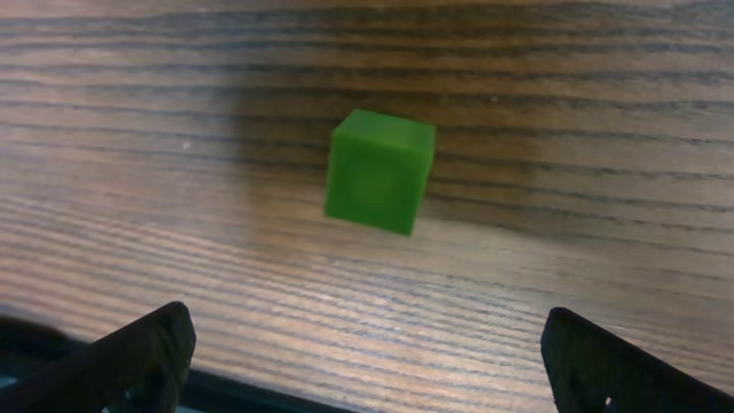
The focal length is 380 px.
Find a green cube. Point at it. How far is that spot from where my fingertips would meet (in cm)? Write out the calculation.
Where the fingertips would meet: at (369, 321), depth ≈ 9.8 cm
Green cube: at (381, 172), depth ≈ 9.8 cm
Ahead = object depth - fingertip depth = 9.8 - 9.8 = 0.0 cm
Right of the fingertips ≈ 0.3 cm
Down from the fingertips ≈ -3.9 cm
Total distance = sqrt(ahead^2 + right^2 + down^2) = sqrt(0.0^2 + 0.3^2 + (-3.9)^2) = 3.9 cm
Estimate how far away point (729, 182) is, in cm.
10.7
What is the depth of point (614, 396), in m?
0.070
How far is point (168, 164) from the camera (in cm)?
13.9
